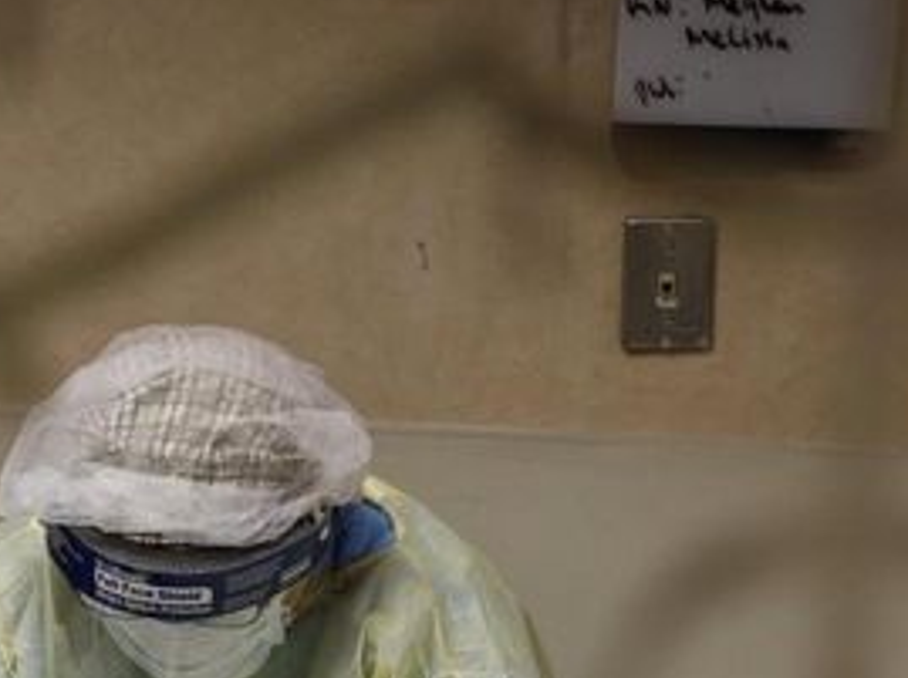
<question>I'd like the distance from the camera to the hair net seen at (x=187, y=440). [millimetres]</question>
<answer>2861 mm</answer>
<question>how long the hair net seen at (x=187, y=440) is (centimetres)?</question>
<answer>26.0 cm</answer>
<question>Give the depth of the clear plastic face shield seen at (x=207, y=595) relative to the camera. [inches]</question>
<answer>115.0 in</answer>
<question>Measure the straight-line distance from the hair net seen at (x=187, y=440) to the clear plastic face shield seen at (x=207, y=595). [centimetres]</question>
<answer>13.3 cm</answer>
